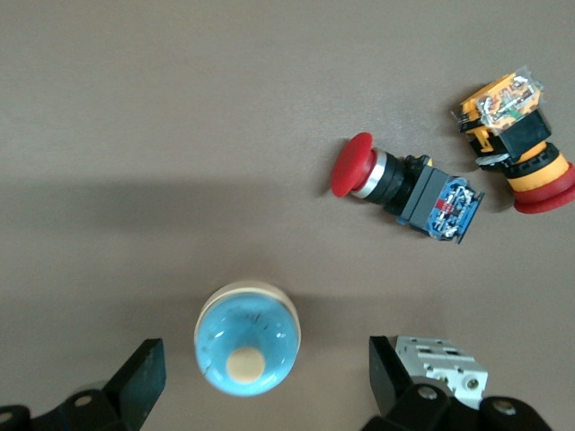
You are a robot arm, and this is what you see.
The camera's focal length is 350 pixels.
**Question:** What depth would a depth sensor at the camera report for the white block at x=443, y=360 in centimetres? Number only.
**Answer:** 20.0

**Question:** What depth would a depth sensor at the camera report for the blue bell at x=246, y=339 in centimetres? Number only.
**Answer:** 18.5

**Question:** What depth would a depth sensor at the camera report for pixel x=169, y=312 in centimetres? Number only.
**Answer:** 21.7

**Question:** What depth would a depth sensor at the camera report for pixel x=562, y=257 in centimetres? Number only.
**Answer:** 23.0

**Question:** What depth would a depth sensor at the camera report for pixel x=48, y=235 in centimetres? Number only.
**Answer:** 20.5

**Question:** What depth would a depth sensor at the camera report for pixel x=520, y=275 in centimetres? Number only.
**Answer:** 23.0

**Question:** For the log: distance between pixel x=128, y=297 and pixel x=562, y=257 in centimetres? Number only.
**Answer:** 28.4

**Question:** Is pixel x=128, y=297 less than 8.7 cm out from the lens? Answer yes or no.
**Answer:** No.

